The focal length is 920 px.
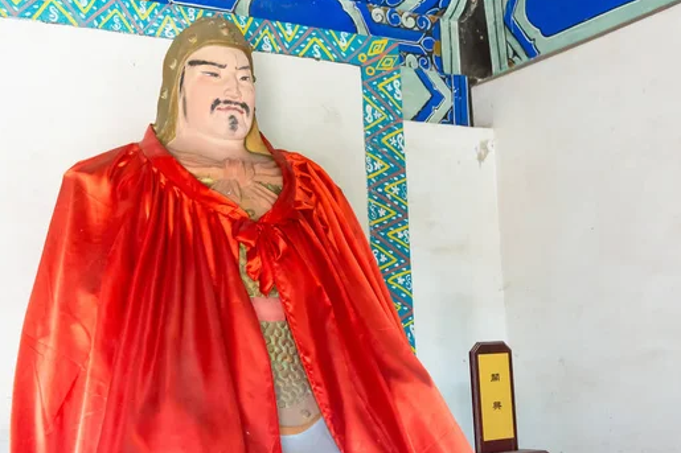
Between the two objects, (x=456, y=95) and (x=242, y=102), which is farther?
(x=456, y=95)

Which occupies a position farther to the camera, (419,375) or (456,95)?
(456,95)

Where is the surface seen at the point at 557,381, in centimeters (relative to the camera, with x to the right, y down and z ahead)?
(67, 48, 285)

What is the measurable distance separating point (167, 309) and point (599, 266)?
4.96 feet

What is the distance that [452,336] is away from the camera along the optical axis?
300 centimetres

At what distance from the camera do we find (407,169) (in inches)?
117

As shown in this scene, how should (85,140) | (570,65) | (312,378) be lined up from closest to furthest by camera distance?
(312,378), (85,140), (570,65)

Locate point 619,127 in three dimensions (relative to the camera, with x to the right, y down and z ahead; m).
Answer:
(0.80, -0.29, 2.66)

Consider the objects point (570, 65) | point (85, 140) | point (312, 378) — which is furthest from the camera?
point (570, 65)

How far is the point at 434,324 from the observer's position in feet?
9.75

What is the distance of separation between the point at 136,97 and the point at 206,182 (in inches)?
24.8

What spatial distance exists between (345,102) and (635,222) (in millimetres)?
887

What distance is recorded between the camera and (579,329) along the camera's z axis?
2774mm

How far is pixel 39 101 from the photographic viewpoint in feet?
7.45

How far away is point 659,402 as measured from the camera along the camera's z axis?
98.7 inches

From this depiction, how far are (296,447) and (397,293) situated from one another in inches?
44.9

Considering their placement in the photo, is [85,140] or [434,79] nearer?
[85,140]

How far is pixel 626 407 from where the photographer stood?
261 centimetres

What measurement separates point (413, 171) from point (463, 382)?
0.71 metres

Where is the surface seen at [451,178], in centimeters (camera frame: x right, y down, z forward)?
(37, -16, 307)

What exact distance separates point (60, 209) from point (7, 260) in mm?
518

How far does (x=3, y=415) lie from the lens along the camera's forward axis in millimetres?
2133

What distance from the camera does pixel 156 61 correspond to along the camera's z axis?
242cm
